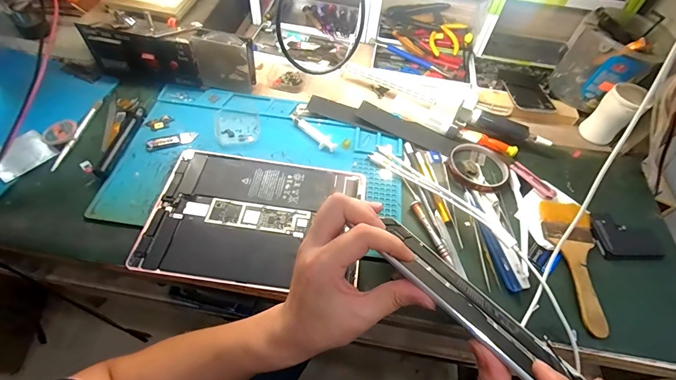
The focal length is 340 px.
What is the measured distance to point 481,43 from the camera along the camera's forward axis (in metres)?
0.60

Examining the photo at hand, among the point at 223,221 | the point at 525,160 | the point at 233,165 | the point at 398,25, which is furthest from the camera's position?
the point at 398,25

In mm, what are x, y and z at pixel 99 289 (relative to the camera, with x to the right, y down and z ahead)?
(-358, 150, 507)

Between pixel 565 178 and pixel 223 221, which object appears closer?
pixel 223 221

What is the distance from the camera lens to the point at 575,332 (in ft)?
1.19

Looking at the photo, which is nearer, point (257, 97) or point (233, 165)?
point (233, 165)

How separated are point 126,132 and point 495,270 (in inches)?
19.99

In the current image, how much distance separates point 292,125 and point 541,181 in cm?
35.8

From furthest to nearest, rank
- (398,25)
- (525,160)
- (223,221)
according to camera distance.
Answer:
1. (398,25)
2. (525,160)
3. (223,221)

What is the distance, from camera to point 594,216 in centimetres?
43.7

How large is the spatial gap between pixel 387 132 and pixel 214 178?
0.26m

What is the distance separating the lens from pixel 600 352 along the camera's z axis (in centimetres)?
35.6

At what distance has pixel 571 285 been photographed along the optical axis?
39.2 cm

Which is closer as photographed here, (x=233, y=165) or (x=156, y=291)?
(x=233, y=165)

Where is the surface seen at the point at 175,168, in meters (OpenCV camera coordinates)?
(-0.210, -0.027, 0.437)

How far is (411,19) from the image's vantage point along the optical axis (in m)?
0.65

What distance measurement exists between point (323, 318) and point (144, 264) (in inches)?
9.20

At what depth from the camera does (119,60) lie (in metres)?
0.50

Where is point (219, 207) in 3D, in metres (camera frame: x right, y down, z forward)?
(-0.145, 0.022, 0.413)

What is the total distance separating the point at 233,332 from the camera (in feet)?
1.02

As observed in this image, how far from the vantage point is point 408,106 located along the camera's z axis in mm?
535

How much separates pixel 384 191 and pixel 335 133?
11.5 cm

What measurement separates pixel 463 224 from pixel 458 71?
1.007 feet
